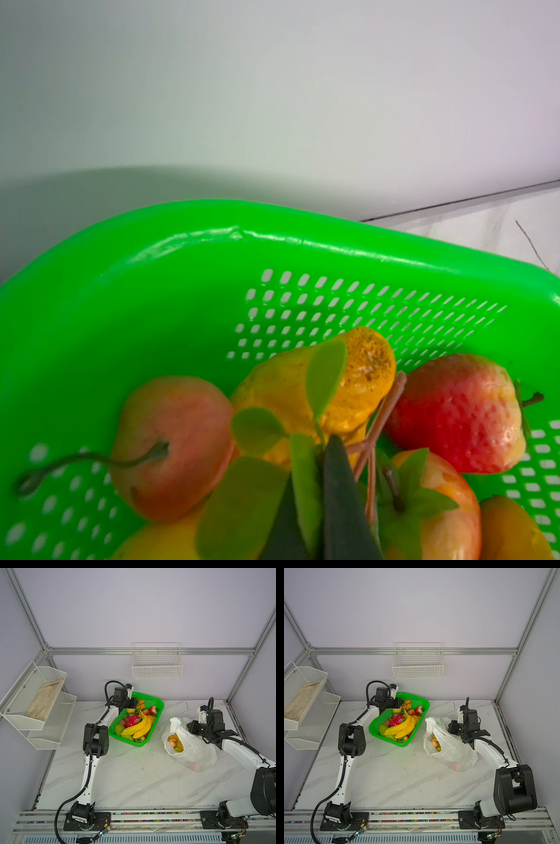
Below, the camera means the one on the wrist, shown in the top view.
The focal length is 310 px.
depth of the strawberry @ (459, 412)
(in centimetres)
Roughly 15 cm
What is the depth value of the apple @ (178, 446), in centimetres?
Roughly 11 cm
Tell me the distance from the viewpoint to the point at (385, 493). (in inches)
Roughly 5 in
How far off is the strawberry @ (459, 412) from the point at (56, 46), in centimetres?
Roughly 20 cm
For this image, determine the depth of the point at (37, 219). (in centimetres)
Roughly 14 cm
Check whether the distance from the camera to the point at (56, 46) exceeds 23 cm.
No
